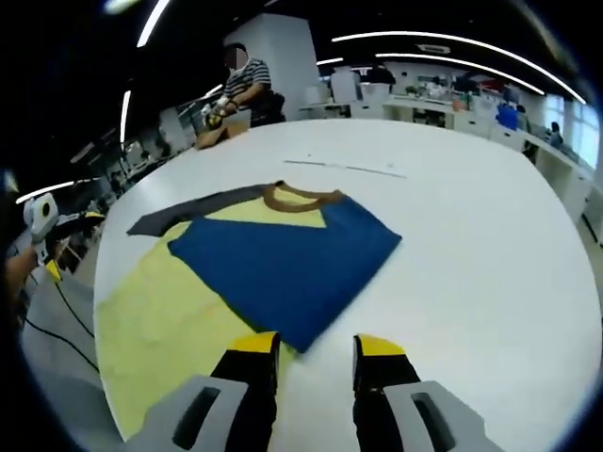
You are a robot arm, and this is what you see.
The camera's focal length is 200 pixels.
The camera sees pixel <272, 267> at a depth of 20.2 cm.
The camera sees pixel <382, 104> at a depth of 165.4 cm.
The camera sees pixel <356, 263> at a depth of 18.7 cm.
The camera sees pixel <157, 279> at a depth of 22.4 cm.
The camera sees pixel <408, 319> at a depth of 14.1 cm.
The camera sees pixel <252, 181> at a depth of 40.9 cm.
